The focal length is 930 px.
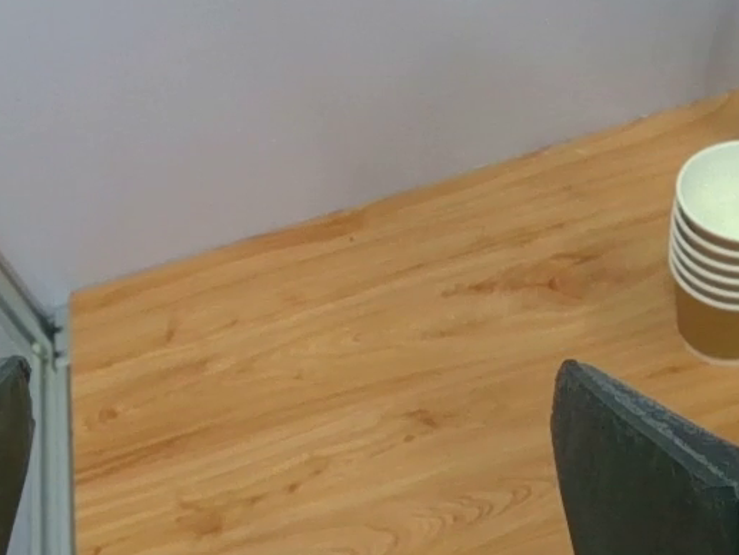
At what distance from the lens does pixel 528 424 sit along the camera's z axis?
712 millimetres

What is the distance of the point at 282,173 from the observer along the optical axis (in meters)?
0.831

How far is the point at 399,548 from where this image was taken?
66.9 cm

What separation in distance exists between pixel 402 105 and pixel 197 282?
248mm

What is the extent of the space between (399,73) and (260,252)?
0.213m

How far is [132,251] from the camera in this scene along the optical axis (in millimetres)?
858

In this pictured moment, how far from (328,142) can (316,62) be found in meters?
0.086

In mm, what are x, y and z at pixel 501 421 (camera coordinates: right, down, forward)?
(98, 109, 717)

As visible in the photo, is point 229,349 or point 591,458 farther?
point 229,349

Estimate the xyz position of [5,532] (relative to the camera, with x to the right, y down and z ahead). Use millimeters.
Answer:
(-52, 37, 129)

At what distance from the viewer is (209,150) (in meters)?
0.794

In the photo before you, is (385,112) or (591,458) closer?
(591,458)

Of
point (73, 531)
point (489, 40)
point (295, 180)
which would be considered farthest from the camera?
point (295, 180)

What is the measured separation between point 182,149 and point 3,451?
67.8cm

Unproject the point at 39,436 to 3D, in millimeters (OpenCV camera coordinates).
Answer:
(-294, 141, 804)

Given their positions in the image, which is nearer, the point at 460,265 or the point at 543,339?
the point at 543,339

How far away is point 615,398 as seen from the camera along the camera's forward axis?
0.408ft

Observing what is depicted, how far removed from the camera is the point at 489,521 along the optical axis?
0.670 m

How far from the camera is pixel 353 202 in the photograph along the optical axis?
0.879 metres

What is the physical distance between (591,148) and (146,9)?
1.388 ft

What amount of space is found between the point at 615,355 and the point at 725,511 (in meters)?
0.661

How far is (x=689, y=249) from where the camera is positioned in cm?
62.3

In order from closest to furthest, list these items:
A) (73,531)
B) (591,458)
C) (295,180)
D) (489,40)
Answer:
(591,458)
(73,531)
(489,40)
(295,180)
